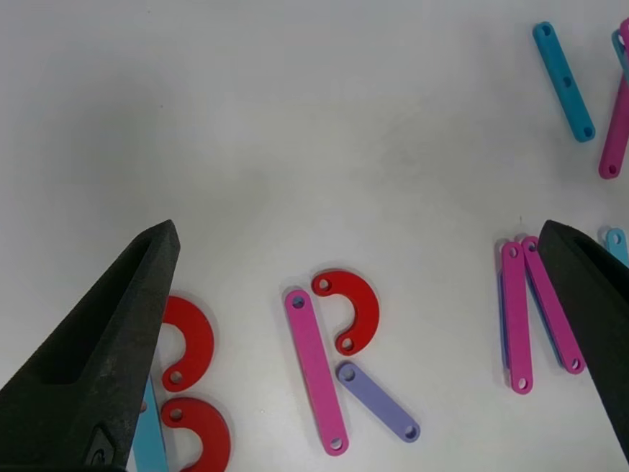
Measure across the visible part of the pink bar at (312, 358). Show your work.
True span ≈ 13.2 cm
Edges: (294, 291), (339, 454)
Span in the image = √((339 − 294)² + (454 − 291)²) = 169 px
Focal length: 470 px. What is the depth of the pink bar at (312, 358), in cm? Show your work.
Distance from the camera = focal length × true span / span in the image = 470 × 13.2 / 169 = 36.7 cm
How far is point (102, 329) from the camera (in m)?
0.090
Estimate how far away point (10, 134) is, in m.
0.330
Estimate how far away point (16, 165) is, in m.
0.329
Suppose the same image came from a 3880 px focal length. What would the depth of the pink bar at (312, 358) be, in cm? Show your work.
Distance from the camera = focal length × true span / span in the image = 3880 × 13.2 / 169 = 303.1 cm
